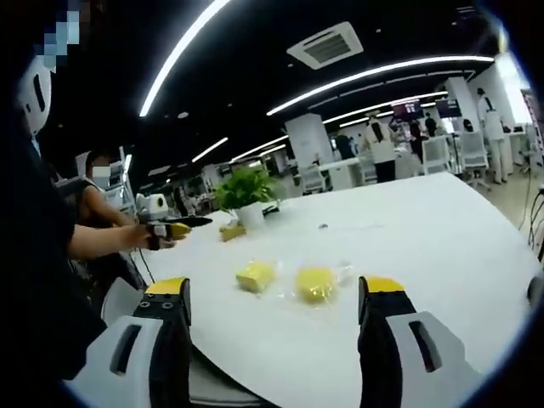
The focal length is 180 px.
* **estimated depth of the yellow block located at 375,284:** 8.7 cm
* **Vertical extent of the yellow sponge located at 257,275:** 4.3 cm
